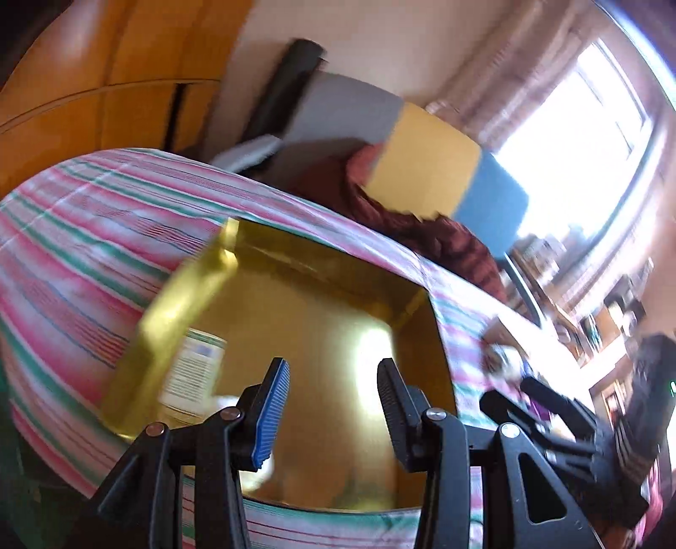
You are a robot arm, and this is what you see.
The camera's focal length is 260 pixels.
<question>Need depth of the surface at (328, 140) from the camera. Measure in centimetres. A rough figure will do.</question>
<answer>The depth is 86 cm.</answer>
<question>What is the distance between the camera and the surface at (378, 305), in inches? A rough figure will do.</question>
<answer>The surface at (378, 305) sits about 14 in away.</answer>
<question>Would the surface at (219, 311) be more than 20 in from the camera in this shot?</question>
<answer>No.</answer>
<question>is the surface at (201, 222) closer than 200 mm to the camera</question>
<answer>No.</answer>
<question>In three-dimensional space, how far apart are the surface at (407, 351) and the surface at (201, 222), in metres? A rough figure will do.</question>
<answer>roughly 0.34 m</answer>
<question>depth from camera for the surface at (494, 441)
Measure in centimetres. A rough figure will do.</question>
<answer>The camera is 6 cm from the surface at (494, 441).</answer>
